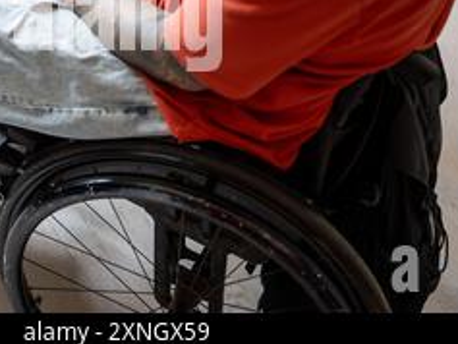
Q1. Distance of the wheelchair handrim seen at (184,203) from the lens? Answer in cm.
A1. 167.6 centimeters.

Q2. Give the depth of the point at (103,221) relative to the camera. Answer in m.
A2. 2.395 meters.

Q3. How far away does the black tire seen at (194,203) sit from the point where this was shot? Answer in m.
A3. 1.673 meters.

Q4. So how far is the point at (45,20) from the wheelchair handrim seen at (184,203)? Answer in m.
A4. 0.341 meters.

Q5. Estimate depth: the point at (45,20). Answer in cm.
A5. 176.3 centimeters.

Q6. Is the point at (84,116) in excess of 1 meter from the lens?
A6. Yes.

